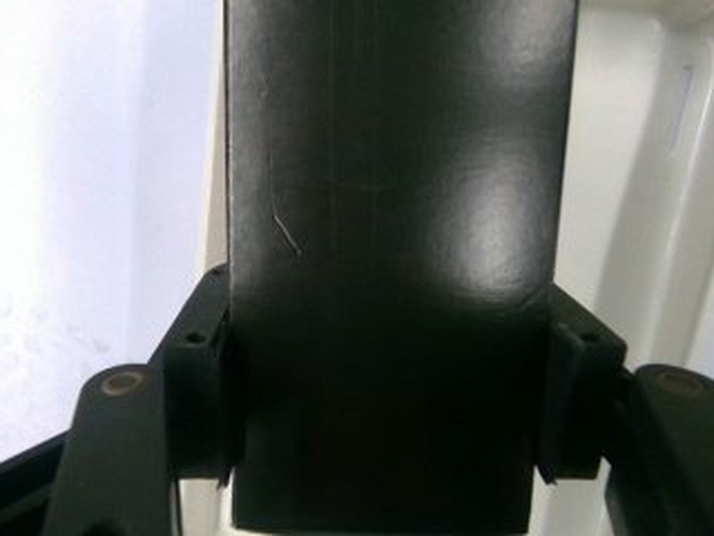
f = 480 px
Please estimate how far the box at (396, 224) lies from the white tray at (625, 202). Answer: ~17.8 cm
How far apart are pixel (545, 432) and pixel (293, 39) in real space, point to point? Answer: ~7.3 cm
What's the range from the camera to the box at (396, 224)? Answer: ~7.6 cm
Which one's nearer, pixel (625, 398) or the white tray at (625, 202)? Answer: pixel (625, 398)
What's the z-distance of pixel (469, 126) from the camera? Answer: ~7.4 cm
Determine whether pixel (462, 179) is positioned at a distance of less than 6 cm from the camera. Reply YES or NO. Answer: NO
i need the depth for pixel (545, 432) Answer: ~8.1 cm
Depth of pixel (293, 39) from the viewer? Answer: ~7.1 cm
